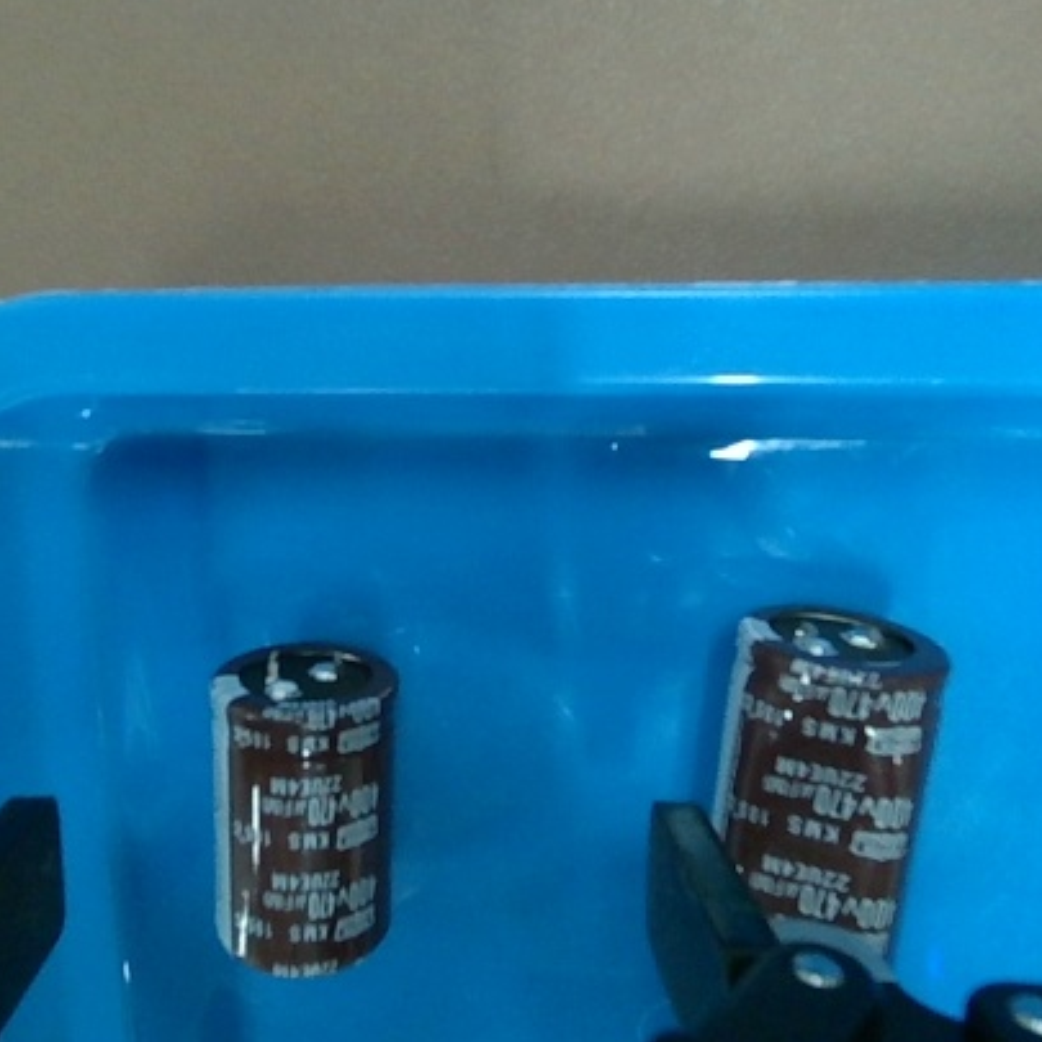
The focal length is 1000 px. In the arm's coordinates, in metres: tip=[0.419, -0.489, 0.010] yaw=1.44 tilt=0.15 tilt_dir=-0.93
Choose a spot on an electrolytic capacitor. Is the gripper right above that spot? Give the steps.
Electrolytic capacitor: at (304, 809)
Going straight down, the gripper lands at: (354, 858)
Offset right in the image ≈ -0.005 m
Offset up in the image ≈ 0.016 m
Image right, in the arm's axes = (cos(yaw), sin(yaw)) = (cos(1.44), sin(1.44)) = (0.130, 0.991)
Image up, in the arm's axes = (-sin(yaw), cos(yaw)) = (-0.991, 0.130)
Move = offset right · image right + offset up · image up = -0.005 · (0.130, 0.991) + 0.016 · (-0.991, 0.130) = (-0.017, -0.003) m
New position = tip + move = (0.419, -0.489) + (-0.017, -0.003) = (0.402, -0.492) m
Distance to move = √((-0.017)² + (-0.003)²) = 0.017 m
Lined up (within 0.02 m)? 0.017 < 0.02, so yes
